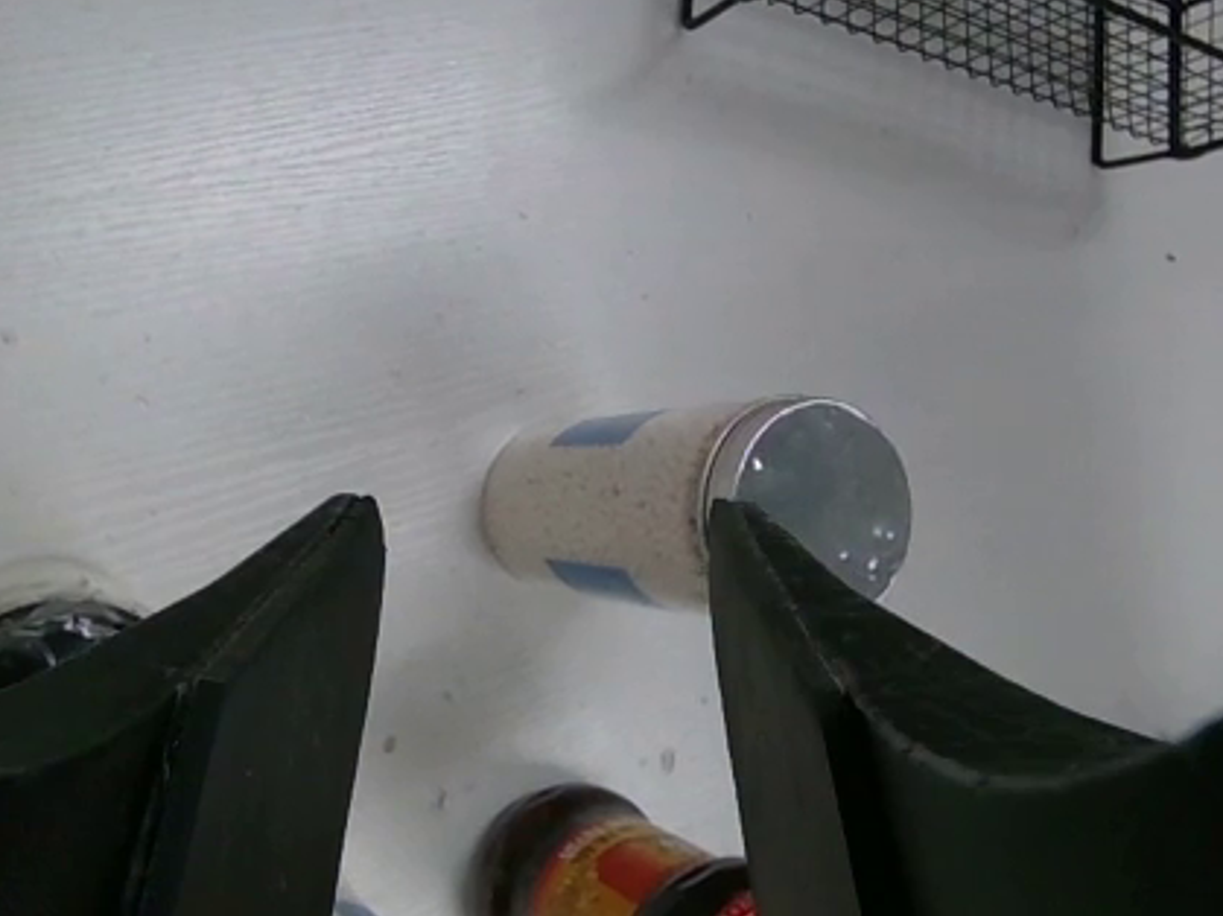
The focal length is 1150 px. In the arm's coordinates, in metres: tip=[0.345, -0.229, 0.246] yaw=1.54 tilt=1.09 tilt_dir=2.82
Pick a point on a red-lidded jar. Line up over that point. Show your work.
Red-lidded jar: at (611, 911)
Going straight down, the gripper lands at: (220, 535)
Error right in the image ≈ 0.093 m
Error up in the image ≈ -0.104 m
Image right, in the arm's axes = (cos(yaw), sin(yaw)) = (cos(1.54), sin(1.54)) = (0.031, 1.000)
Image up, in the arm's axes = (-sin(yaw), cos(yaw)) = (-1.000, 0.031)
Move = error right * image right + error up * image up = 0.093 * (0.031, 1.000) + (-0.104) * (-1.000, 0.031) = (0.107, 0.090) m
Goal = tip + move = (0.345, -0.229) + (0.107, 0.090) = (0.452, -0.139) m
Length of the move = sqrt(0.107^2 + 0.090^2) = 0.140 m
Lined up already (within 0.02 m)? 0.140 >= 0.02, so no
